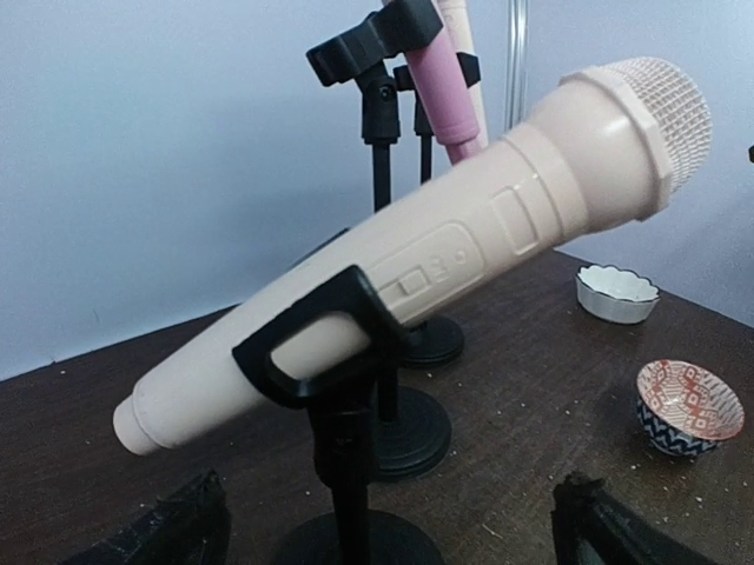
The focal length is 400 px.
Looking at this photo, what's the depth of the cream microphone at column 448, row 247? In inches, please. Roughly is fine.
Approx. 4 inches
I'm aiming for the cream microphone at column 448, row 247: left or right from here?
Right
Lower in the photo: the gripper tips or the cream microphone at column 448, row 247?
The gripper tips
